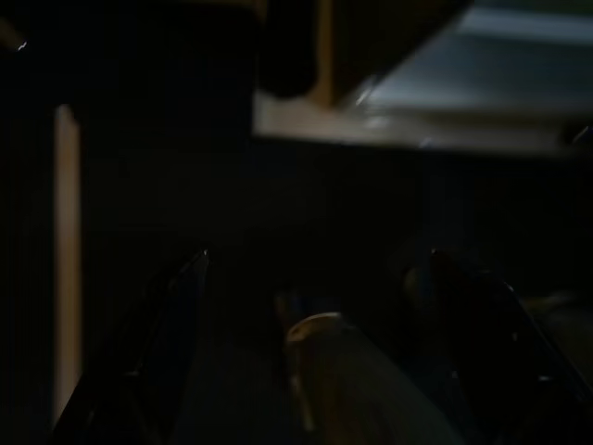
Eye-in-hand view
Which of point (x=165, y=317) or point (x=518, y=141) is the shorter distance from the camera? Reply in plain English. Point (x=165, y=317) and point (x=518, y=141) differ in depth, and the closer of them is point (x=165, y=317).
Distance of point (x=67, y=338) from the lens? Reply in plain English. The scene depth at point (x=67, y=338) is 0.626m.
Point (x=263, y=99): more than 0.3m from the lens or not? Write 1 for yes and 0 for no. 1
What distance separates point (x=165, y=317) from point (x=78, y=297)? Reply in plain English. Point (x=78, y=297) lies at a distance from point (x=165, y=317) of about 0.667m.
